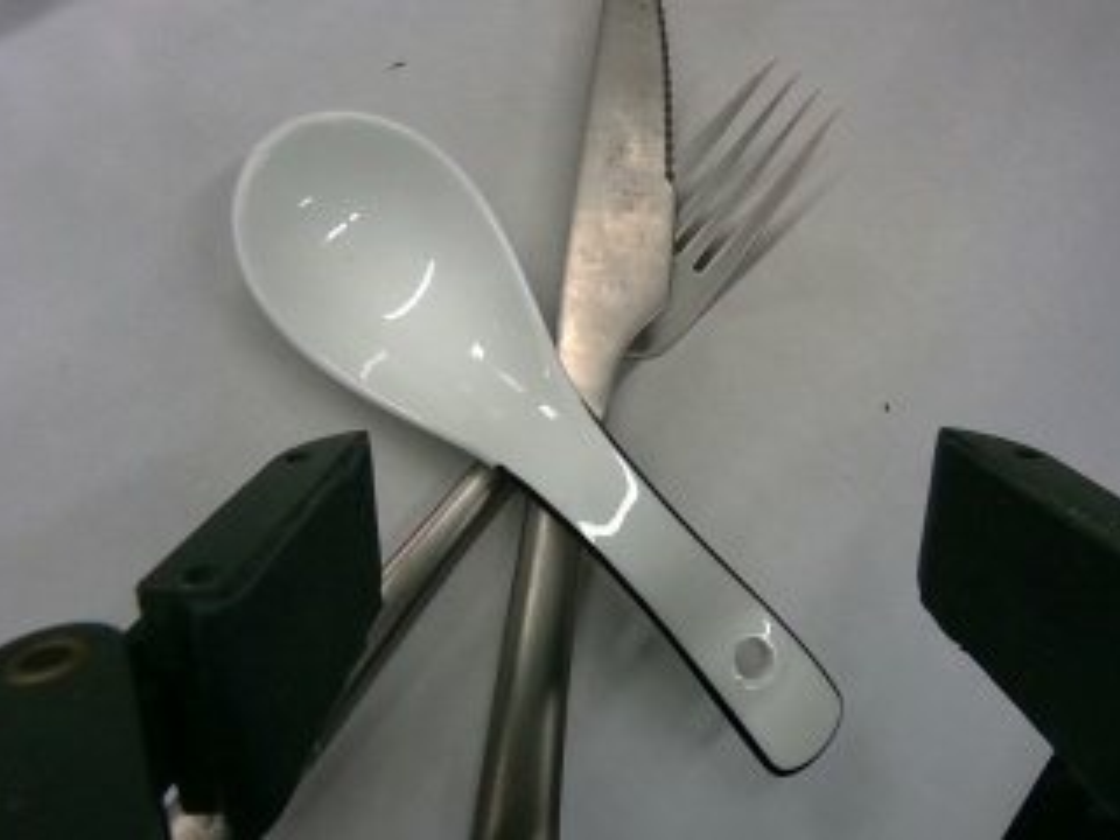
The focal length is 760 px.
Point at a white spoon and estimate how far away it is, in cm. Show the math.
Position in the image: (376, 257)
Endpoints: (263, 142), (837, 716)
Apparent span = √((837 - 263)² + (716 - 142)²) = 812 px
Real span ≈ 13.3 cm
Depth = focal length · real span / apparent span = 760 · 13.3 / 812 = 12.4 cm
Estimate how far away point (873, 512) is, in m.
0.154
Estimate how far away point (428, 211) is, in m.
0.134
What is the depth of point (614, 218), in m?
0.145
